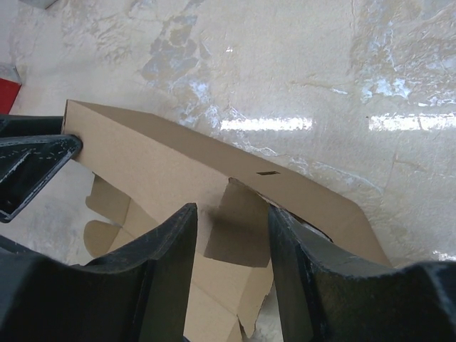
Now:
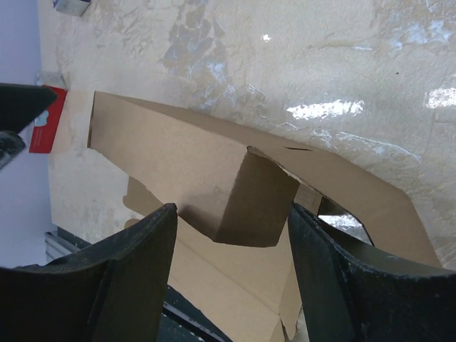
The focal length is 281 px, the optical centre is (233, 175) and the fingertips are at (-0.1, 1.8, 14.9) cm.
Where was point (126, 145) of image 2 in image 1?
[107, 159]
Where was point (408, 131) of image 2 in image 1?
[374, 167]
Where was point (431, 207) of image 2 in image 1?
[389, 232]
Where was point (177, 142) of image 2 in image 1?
[163, 165]
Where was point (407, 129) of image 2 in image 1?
[373, 165]
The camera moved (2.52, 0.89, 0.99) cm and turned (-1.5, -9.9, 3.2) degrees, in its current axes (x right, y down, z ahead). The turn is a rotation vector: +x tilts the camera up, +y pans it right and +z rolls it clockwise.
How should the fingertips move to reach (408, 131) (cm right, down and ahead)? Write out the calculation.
In image 1: (374, 167)
Lens distortion: small
Corrected for the turn = (374, 167) rotated by (1.5, 9.9, -3.2) degrees = (441, 148)
Parallax in x = 441 - 408 = 33 px
Pixels from centre = 441 - 233 = 208 px
Depth = (focal length × move right - pixels from centre × move ahead) / parallax = (281 × 2.52 - 208 × 0.99) / 33 = (708.12 - 205.92) / 33 = 502.2 / 33 = 15.2 cm
Right of the camera = (x - centre x) × depth / focal length = (408 - 233) × 15.2 / 281 = 9.5 cm
Down from the camera = (y - centre y) × depth / focal length = (131 - 175) × 15.2 / 281 = -2.4 cm
From the fingertips = (right, down, depth) - fingertips = (9.5, -2.4, 15.2) - (-0.1, 1.8, 14.9) = (9.6, -4.2, 0.3) cm
Between the fingers? no
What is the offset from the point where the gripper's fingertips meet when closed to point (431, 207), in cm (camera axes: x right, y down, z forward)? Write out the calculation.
In image 1: (389, 232)
Lens distortion: small
Corrected for the turn = (389, 232) rotated by (1.5, 9.9, -3.2) degrees = (462, 220)
Parallax in x = 462 - 431 = 31 px
Pixels from centre = 462 - 233 = 229 px
Depth = (focal length × move right - pixels from centre × move ahead) / parallax = (281 × 2.52 - 229 × 0.99) / 31 = (708.12 - 226.71) / 31 = 481.41 / 31 = 15.5 cm
Right of the camera ≈ 11.1 cm
Down from the camera ≈ 1.8 cm
From the fingertips = (right, down, depth) - fingertips = (11.1, 1.8, 15.5) - (-0.1, 1.8, 14.9) = (11.2, 0.0, 0.6) cm
Between the fingers? no
